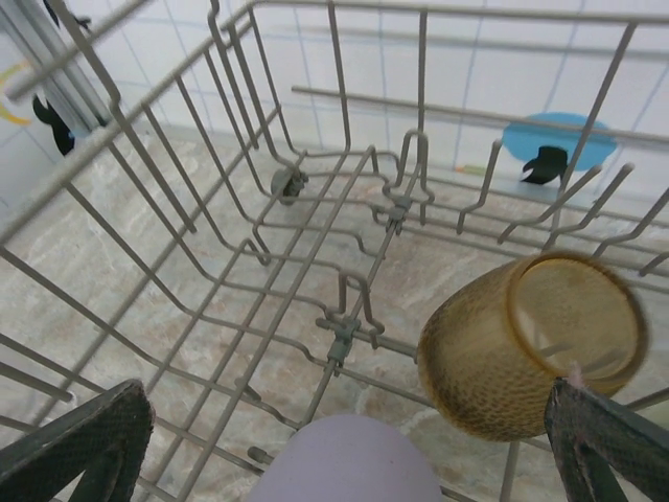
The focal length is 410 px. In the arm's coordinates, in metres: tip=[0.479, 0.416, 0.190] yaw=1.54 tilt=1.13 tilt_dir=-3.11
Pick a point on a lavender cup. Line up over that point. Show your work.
Lavender cup: at (350, 460)
Spot straight below the gripper: (375, 470)
Error right in the picture ≈ -0.009 m
Error up in the picture ≈ 0.004 m
Picture right, in the arm's axes = (cos(yaw), sin(yaw)) = (cos(1.54), sin(1.54)) = (0.031, 1.000)
Picture up, in the arm's axes = (-sin(yaw), cos(yaw)) = (-1.000, 0.031)
Move = error right × picture right + error up × picture up = -0.009 × (0.031, 1.000) + 0.004 × (-1.000, 0.031) = (-0.004, -0.009) m
Target = tip + move = (0.479, 0.416) + (-0.004, -0.009) = (0.475, 0.407) m
Distance to move = √((-0.004)² + (-0.009)²) = 0.010 m
Lined up to begin with (within 0.02 m)? 0.010 < 0.02, so yes
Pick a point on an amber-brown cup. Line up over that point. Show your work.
Amber-brown cup: at (523, 350)
Spot straight below the gripper: (375, 470)
Error right in the picture ≈ 0.053 m
Error up in the picture ≈ 0.026 m
Picture right, in the arm's axes = (cos(yaw), sin(yaw)) = (cos(1.54), sin(1.54)) = (0.031, 1.000)
Picture up, in the arm's axes = (-sin(yaw), cos(yaw)) = (-1.000, 0.031)
Move = error right × picture right + error up × picture up = 0.053 × (0.031, 1.000) + 0.026 × (-1.000, 0.031) = (-0.024, 0.054) m
Target = tip + move = (0.479, 0.416) + (-0.024, 0.054) = (0.455, 0.470) m
Distance to move = √((-0.024)² + 0.054²) = 0.059 m
Lined up to begin with (within 0.02 m)? 0.059 ≥ 0.02, so no
